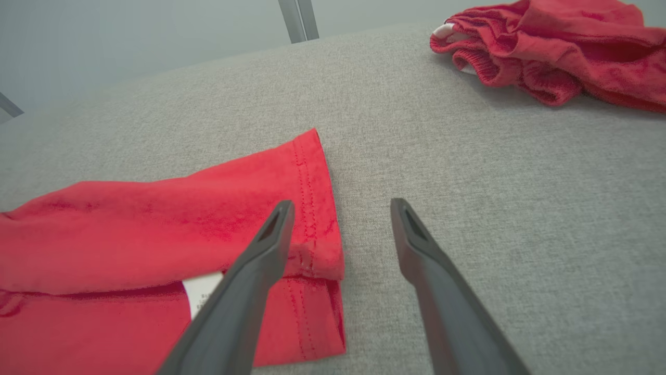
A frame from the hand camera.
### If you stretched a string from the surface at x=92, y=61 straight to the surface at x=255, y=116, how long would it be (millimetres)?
about 808 millimetres

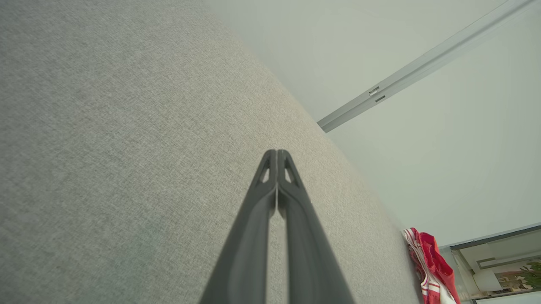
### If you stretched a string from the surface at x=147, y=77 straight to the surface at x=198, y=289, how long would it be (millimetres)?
about 187 millimetres

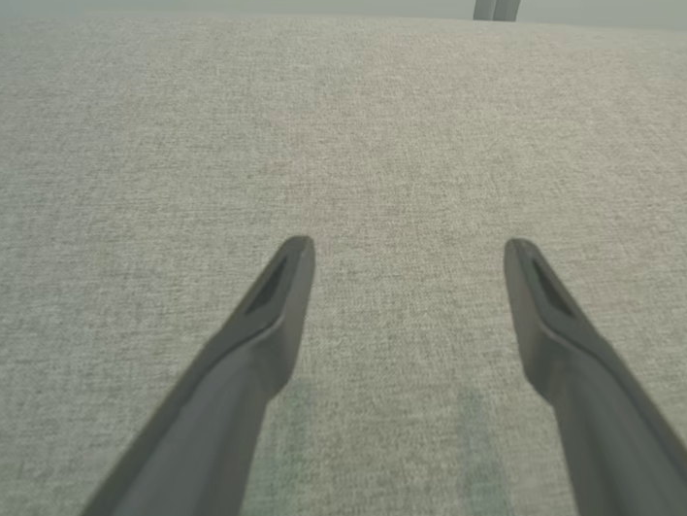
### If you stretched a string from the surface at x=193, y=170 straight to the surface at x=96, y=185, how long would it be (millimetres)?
about 36 millimetres

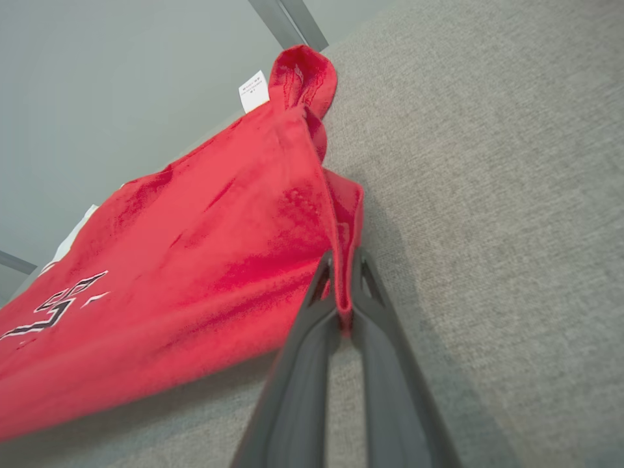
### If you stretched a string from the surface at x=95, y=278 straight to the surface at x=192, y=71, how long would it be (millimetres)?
about 498 millimetres

